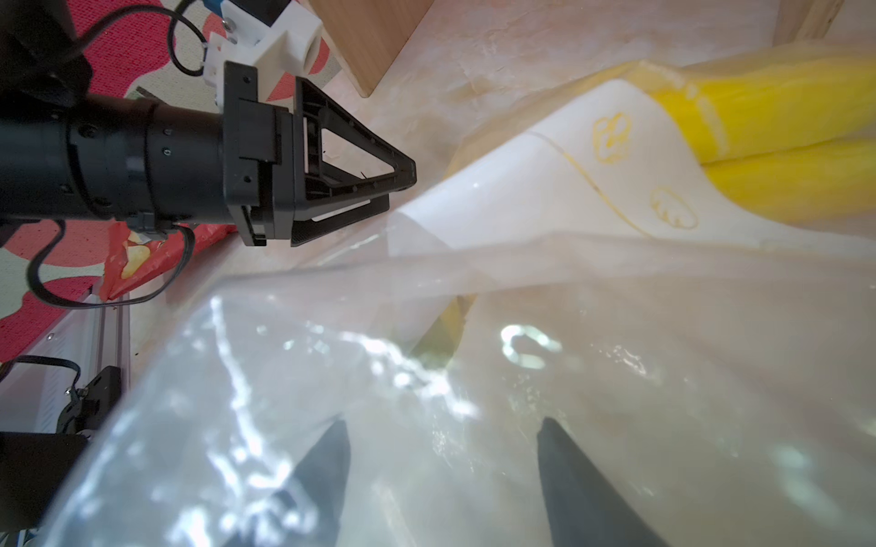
Please say whether the red chip bag at (138, 260) lies to the right of the robot's hand. Reply YES or NO.
NO
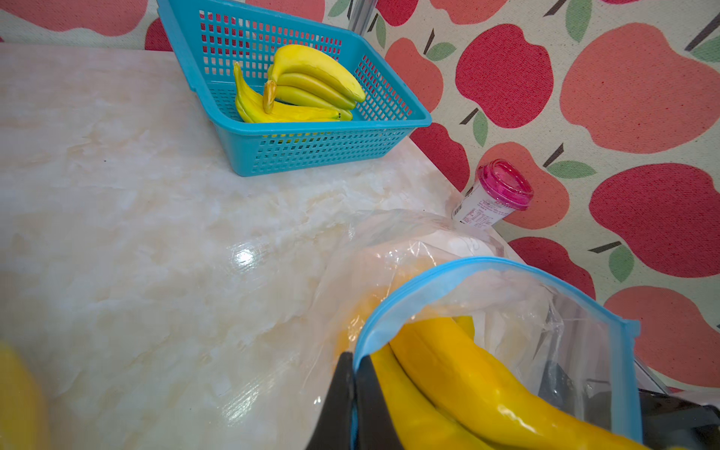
Please say whether the yellow banana at (293, 96) lies to the right of the robot's hand. Reply YES or NO.
NO
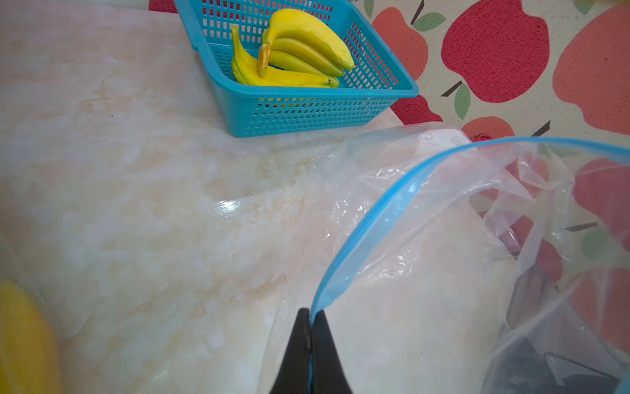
Please say whether the yellow banana at (285, 60) lies to the right of the robot's hand. Reply YES or NO.
NO
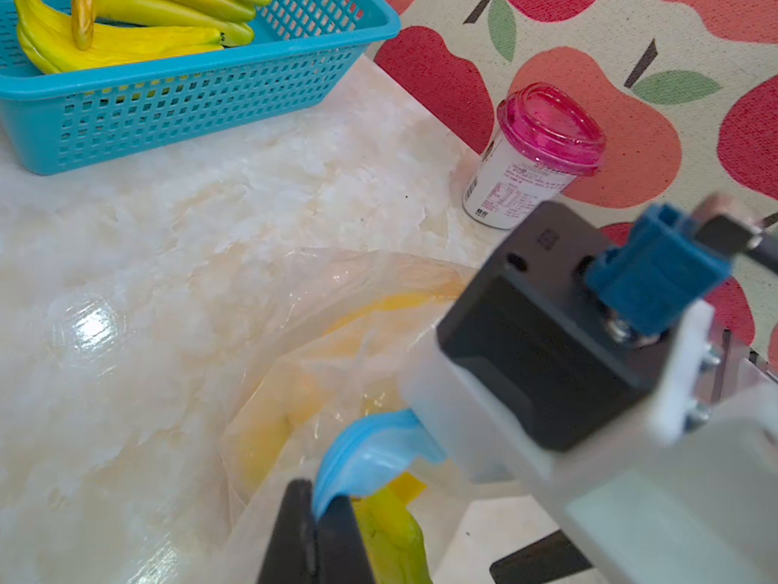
Please say whether the yellow banana at (128, 7) lies to the right of the robot's hand. Reply YES or NO.
NO
